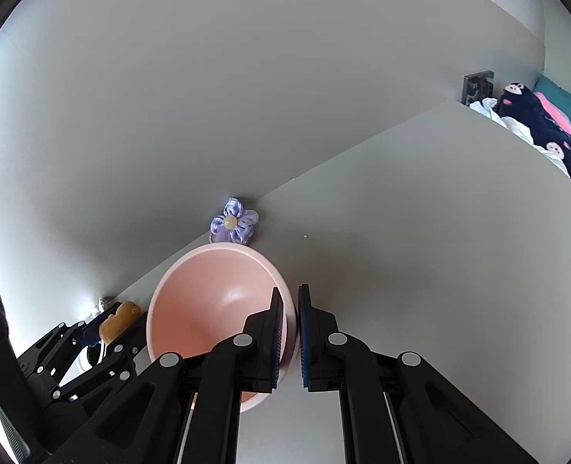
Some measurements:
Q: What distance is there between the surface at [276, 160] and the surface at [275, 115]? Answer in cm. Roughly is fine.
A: 4 centimetres
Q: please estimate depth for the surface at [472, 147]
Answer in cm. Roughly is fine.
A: 20 centimetres
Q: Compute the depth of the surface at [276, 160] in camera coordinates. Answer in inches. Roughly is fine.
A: 8 inches
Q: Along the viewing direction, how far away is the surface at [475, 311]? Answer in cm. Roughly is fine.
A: 11 centimetres
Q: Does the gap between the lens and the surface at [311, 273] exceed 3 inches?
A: yes
